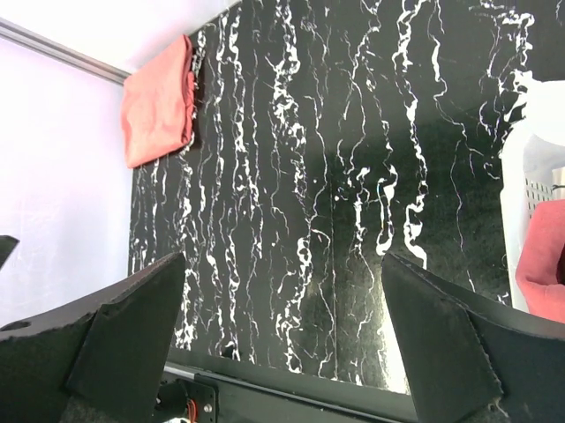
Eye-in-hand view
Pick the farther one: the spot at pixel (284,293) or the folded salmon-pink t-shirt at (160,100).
The folded salmon-pink t-shirt at (160,100), I'd say.
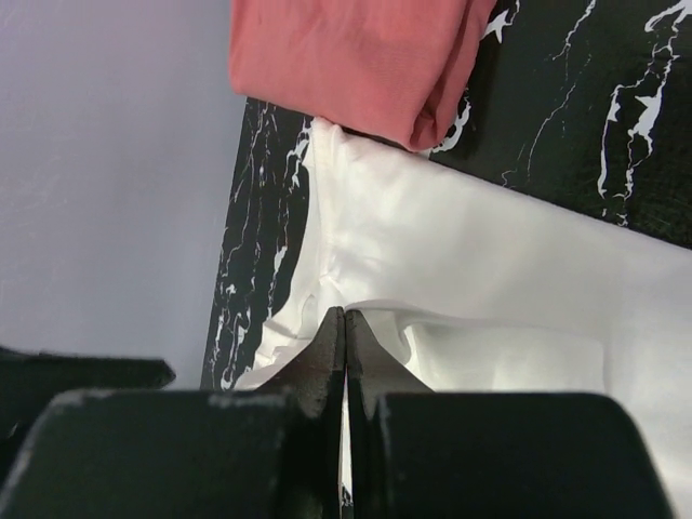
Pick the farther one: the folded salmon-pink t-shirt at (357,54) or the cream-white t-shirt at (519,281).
The folded salmon-pink t-shirt, I'd say.
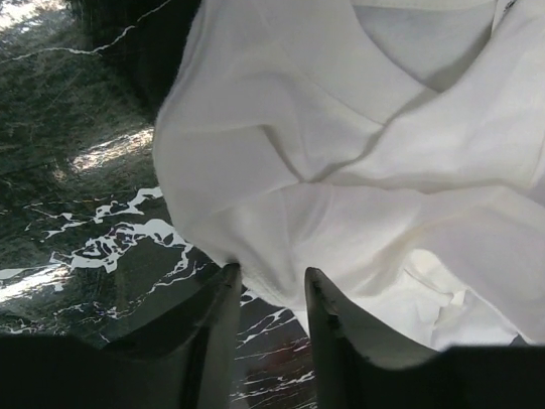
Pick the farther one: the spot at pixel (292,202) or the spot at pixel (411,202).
The spot at pixel (411,202), I'd say.
